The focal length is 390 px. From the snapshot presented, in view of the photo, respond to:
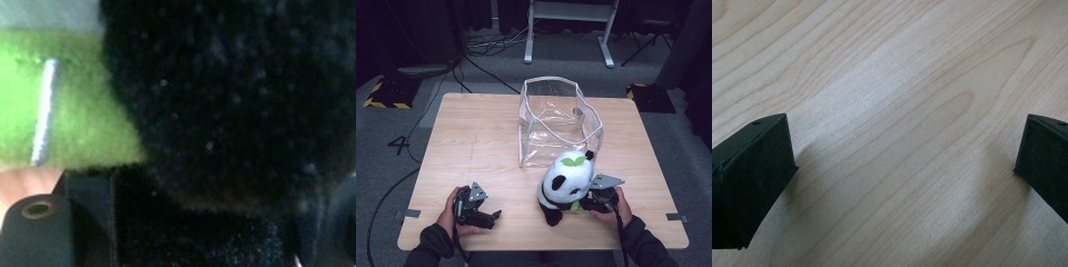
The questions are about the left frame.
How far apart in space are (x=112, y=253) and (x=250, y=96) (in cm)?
4.6

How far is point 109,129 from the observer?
62 millimetres

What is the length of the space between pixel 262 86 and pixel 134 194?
47mm

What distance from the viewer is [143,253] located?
0.09 meters

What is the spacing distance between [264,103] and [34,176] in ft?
0.22

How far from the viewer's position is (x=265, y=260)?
83 millimetres

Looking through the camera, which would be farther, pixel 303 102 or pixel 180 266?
pixel 180 266

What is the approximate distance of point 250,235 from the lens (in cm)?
8.3

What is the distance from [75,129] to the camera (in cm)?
6.2

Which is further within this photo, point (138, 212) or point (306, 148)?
point (138, 212)

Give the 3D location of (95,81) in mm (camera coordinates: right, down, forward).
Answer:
(-13, -8, 58)

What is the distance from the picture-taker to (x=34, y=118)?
0.197 feet

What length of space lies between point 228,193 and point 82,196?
0.03 m

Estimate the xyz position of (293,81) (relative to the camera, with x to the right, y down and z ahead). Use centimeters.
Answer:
(1.5, -0.7, 5.0)

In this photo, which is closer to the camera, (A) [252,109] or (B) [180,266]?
(A) [252,109]

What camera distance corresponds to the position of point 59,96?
2.32 inches

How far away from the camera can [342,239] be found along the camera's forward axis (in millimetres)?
78

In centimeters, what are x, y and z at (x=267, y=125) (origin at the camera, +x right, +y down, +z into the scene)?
(1.2, -0.1, 5.3)

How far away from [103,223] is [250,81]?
0.04 metres

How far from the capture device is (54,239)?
0.06 metres
